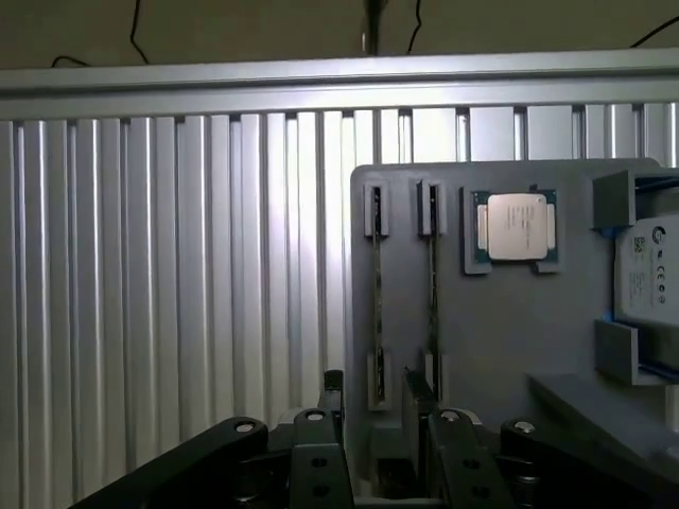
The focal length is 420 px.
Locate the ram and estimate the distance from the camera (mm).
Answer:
(376,285), 278 mm

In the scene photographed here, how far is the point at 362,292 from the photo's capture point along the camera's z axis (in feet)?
0.933

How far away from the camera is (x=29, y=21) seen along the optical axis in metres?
1.171

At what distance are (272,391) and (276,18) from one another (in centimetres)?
112.3

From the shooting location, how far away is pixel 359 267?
285 mm

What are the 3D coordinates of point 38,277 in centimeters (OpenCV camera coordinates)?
(-21.9, 1.3, 30.1)

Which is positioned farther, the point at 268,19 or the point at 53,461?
the point at 268,19

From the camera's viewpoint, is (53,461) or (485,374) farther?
(53,461)

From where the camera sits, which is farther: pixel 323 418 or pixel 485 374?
pixel 485 374

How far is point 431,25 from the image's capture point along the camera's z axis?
1048 mm

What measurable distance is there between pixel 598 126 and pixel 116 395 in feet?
1.273

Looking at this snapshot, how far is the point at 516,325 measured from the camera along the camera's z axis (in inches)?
10.96

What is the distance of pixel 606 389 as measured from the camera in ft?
0.900

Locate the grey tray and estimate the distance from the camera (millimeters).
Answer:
(508, 339), 279 millimeters

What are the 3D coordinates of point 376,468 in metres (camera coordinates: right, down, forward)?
(0.022, 0.124, 0.247)

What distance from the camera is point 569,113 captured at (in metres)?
0.285

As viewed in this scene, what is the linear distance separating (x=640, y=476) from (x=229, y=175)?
275 mm

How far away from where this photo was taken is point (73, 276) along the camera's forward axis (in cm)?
30.0

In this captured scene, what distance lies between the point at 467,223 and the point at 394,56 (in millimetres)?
125
